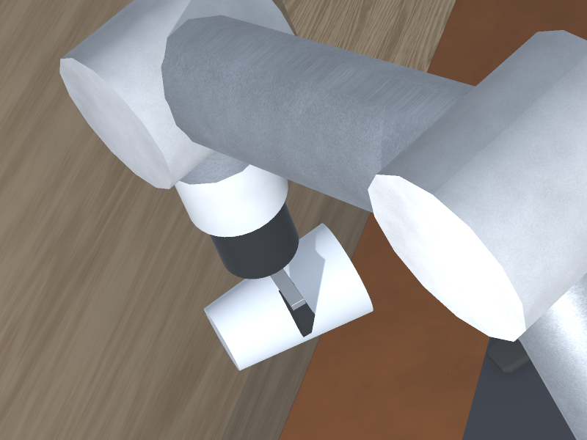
Q: Which is further into the scene, the cup at (265, 314) or the spot at (352, 42)?
A: Between the cup at (265, 314) and the spot at (352, 42), the one lying at greater depth is the spot at (352, 42).
Q: Camera distance of the plug at (508, 355) (m)? No need to be exact.
A: The plug at (508, 355) lies at roughly 1.6 metres from the camera.
Q: Figure out whether the spot at (314, 94) or the spot at (147, 281) is nearer the camera.
A: Between the spot at (314, 94) and the spot at (147, 281), the nearer to the camera turns out to be the spot at (314, 94).
Q: Distance, the spot at (352, 42) to the plug at (508, 355) (m)? No need to be exact.
A: Measured in 3D, the distance from the spot at (352, 42) to the plug at (508, 355) is 1.4 metres.
